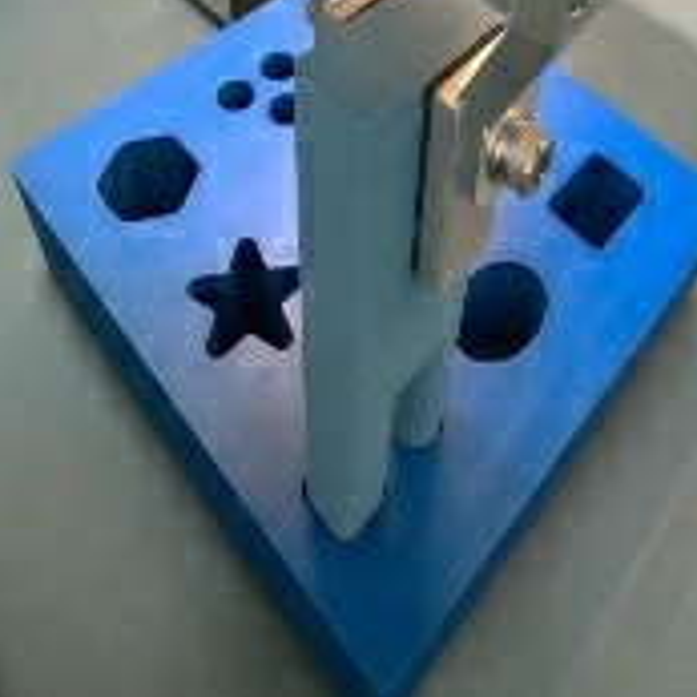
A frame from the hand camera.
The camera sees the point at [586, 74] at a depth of 39.5 centimetres.
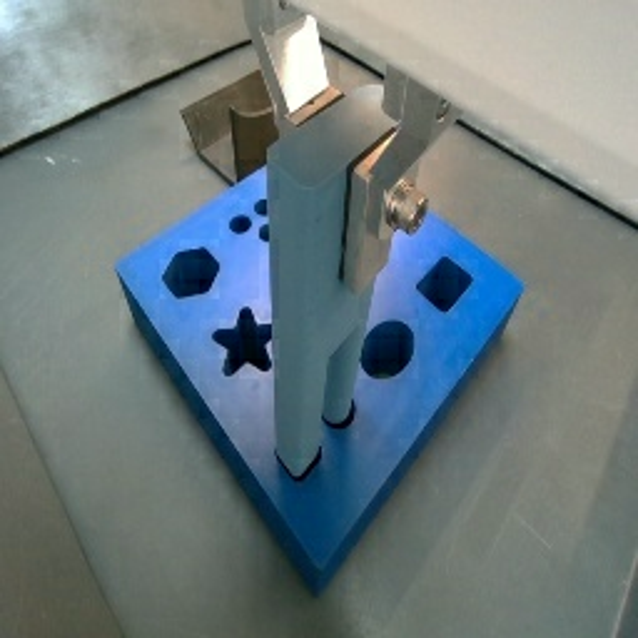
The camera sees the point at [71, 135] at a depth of 47.7 centimetres.
